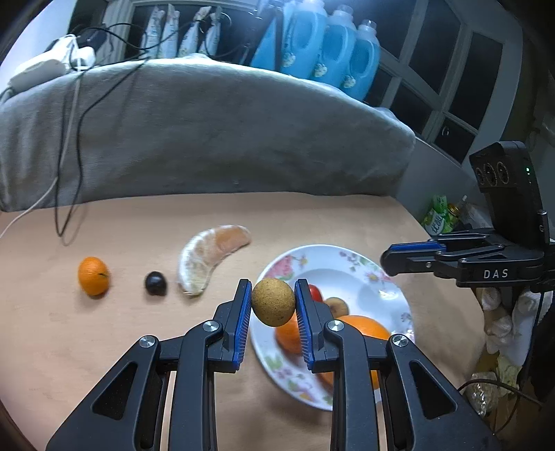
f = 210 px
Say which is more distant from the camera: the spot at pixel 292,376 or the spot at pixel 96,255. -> The spot at pixel 96,255.
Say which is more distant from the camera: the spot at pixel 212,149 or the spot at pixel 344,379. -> The spot at pixel 212,149.
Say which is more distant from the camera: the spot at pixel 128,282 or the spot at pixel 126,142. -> The spot at pixel 126,142.
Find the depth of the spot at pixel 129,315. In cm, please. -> 15.3 centimetres.
